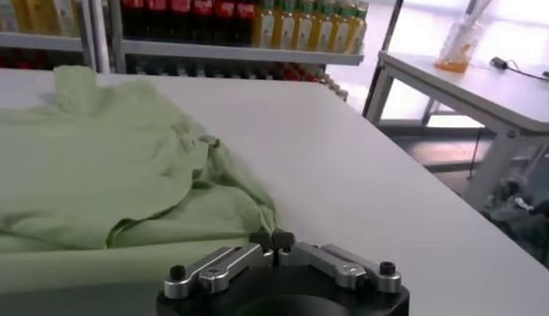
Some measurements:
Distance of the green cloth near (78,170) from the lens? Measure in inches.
11.7
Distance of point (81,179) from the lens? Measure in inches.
11.2
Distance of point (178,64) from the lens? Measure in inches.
50.3
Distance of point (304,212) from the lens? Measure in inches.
12.7
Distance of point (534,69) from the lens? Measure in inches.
49.5
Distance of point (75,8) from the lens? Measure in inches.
36.5
